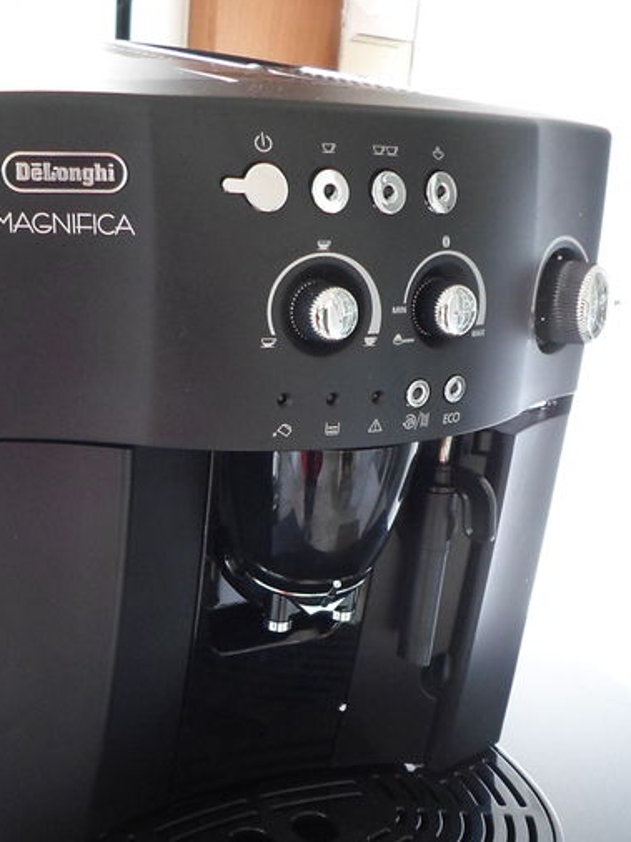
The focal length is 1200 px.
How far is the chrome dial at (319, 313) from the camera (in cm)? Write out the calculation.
Edges: (284, 314), (364, 313)
True size ~ 2.8 cm
Size in pixels = sqrt((364 - 284)**2 + (314 - 313)**2) = 80 px
Distance = focal length * true size / size in pixels = 1200 * 2.8 / 80 = 42.0 cm
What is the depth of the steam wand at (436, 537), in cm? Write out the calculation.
Edges: (463, 456), (407, 662)
True size ~ 9.6 cm
Size in pixels = sqrt((463 - 407)**2 + (662 - 456)**2) = 213 px
Distance = focal length * true size / size in pixels = 1200 * 9.6 / 213 = 54.1 cm
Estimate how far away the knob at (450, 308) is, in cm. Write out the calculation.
Edges: (413, 307), (480, 307)
True size ~ 2.5 cm
Size in pixels = 480 - 413 = 67 px
Distance = focal length * true size / size in pixels = 1200 * 2.5 / 67 = 44.8 cm
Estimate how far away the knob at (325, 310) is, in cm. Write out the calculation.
Edges: (287, 314), (362, 314)
True size ~ 2.7 cm
Size in pixels = 362 - 287 = 75 px
Distance = focal length * true size / size in pixels = 1200 * 2.7 / 75 = 43.2 cm
